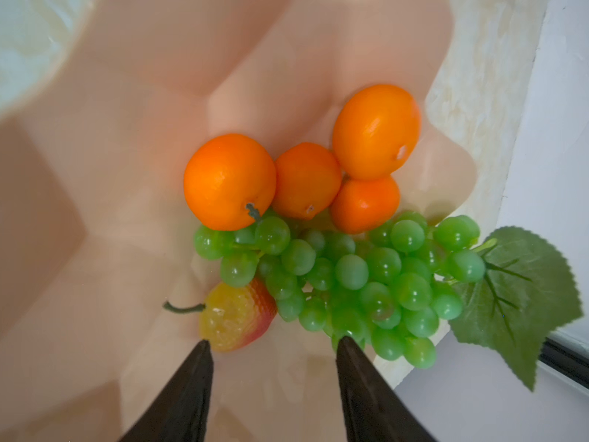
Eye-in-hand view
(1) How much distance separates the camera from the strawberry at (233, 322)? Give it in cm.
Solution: Somewhere near 13 cm.
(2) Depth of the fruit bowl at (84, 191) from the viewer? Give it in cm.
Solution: Estimated at 8 cm.
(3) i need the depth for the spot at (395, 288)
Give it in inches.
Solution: 5 in.
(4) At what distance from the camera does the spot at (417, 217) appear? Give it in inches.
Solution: Approximately 7 in.
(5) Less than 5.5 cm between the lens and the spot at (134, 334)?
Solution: No.
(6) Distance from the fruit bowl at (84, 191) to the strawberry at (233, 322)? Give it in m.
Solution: Straight line: 0.09 m.
